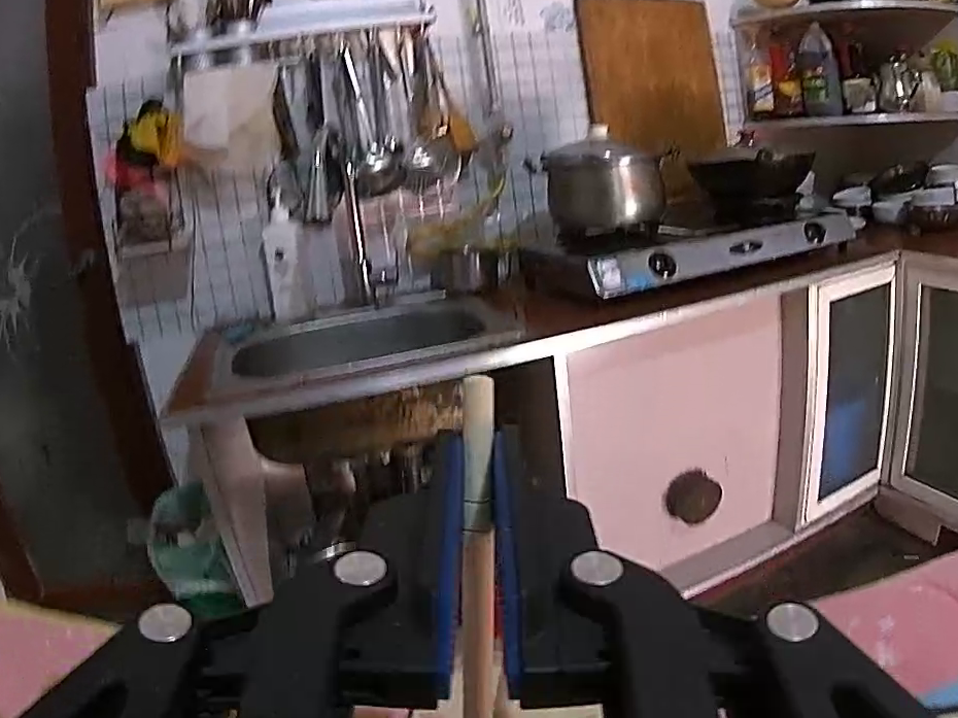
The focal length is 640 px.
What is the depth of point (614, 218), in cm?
118.6
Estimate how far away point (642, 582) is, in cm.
7.6
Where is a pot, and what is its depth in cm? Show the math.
Position in the image: (600, 181)
Edge pixels: (547, 187), (659, 170)
Span in the image = √((659 - 547)² + (187 - 170)²) = 113 px
Physical span ≈ 22.5 cm
Depth = focal length · physical span / span in the image = 640 · 22.5 / 113 = 127.4 cm
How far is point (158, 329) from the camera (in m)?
1.321
